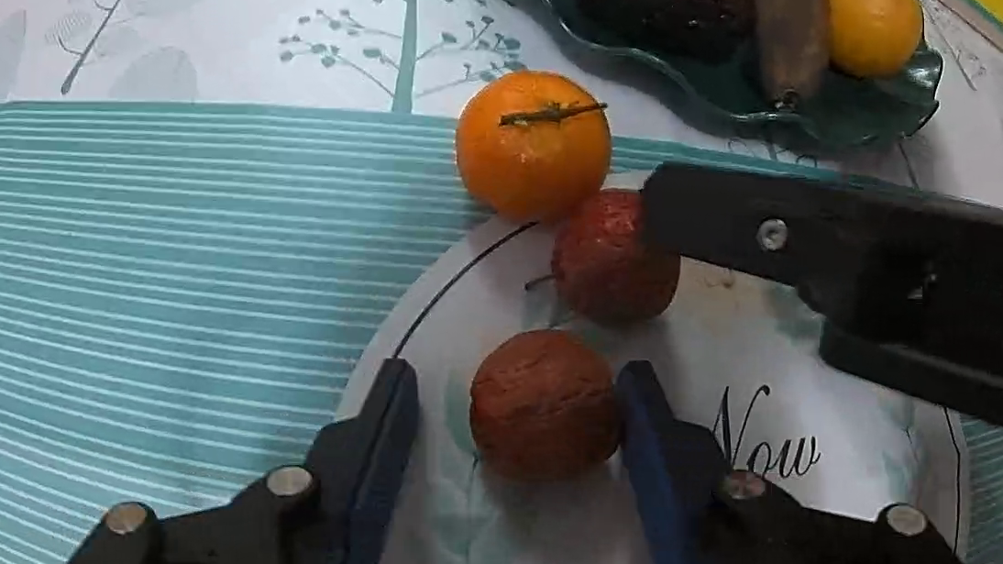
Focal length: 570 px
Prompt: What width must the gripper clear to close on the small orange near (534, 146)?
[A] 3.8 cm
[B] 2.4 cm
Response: A

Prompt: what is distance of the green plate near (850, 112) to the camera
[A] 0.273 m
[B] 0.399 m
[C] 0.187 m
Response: C

